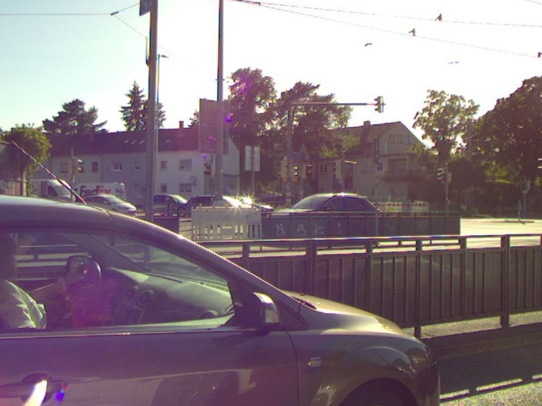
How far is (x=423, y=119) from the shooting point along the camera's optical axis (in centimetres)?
7906

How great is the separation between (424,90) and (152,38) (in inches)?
3053

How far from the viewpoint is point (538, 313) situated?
8.24m

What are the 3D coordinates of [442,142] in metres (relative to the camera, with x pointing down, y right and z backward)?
(-6.44, 18.29, -76.25)

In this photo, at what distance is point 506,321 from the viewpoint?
7.73 m

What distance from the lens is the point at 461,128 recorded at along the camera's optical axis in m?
84.0

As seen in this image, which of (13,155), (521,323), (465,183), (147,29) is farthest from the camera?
(465,183)

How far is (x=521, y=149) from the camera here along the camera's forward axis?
71114 millimetres

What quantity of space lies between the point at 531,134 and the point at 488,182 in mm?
12675

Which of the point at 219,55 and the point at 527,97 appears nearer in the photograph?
the point at 219,55

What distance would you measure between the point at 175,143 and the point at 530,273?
72250mm

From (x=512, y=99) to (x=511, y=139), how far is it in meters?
4.07

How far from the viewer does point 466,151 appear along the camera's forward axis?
7019 cm

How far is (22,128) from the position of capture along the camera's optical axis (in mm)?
28506

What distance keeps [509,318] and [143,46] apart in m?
5.21

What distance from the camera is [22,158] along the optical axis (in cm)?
2899

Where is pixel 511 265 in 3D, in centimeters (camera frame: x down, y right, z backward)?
(67, 264, -795)

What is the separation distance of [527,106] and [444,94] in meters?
10.3

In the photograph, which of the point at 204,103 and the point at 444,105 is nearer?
the point at 204,103

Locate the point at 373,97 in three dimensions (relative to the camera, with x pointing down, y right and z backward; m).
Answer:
(-5.71, 5.54, -38.46)

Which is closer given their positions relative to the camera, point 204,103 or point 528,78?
point 204,103

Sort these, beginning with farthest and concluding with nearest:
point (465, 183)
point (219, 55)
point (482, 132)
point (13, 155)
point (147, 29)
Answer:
point (482, 132), point (465, 183), point (219, 55), point (13, 155), point (147, 29)

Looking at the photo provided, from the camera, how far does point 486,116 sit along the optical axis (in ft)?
236
